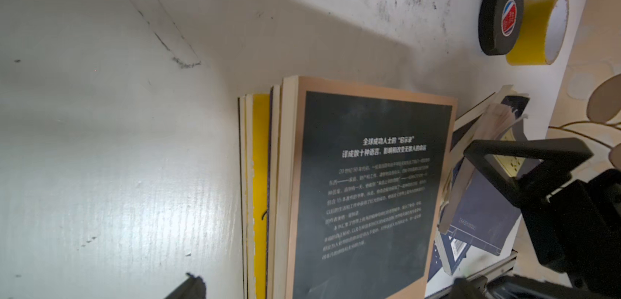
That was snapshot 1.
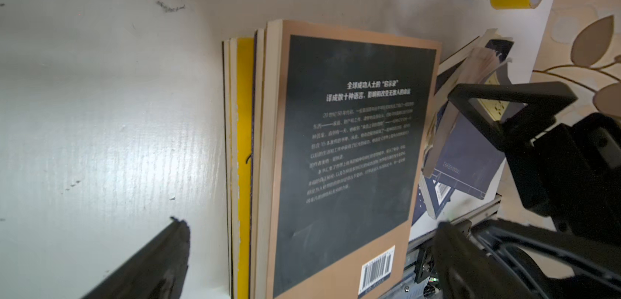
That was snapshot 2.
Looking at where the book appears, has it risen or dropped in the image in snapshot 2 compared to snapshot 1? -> risen
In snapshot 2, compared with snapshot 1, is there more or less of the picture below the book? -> more
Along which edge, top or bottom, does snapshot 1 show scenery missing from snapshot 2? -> top
